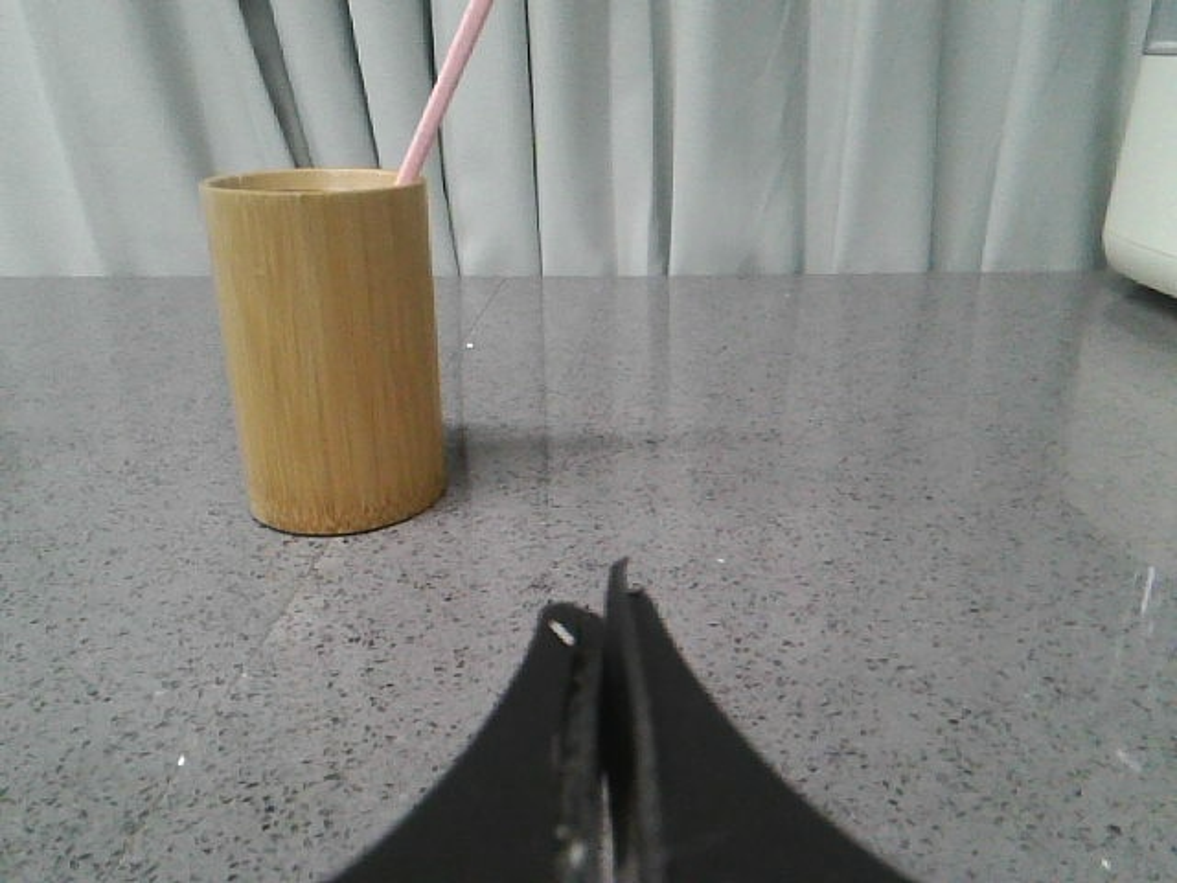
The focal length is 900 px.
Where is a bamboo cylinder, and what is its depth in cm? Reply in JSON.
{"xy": [333, 352], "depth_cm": 32.4}
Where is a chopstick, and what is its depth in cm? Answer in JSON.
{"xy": [445, 89], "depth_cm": 32.9}
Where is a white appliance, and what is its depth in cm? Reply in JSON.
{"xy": [1144, 155], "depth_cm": 60.0}
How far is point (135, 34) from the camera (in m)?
0.709
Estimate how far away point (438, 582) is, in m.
0.319
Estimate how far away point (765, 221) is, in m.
0.741
